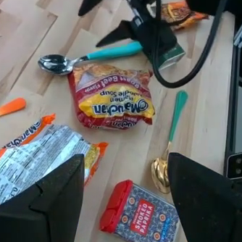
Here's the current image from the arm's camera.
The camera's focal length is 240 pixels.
the red-and-yellow ramen noodle packet at pixel 112,101 axial distance ahead of gripper: 22.1cm
end effector approach offset of the orange-and-silver snack packet at pixel 38,158: 14.3cm
L/R of the orange-and-silver snack packet at pixel 38,158 w.r.t. gripper: left
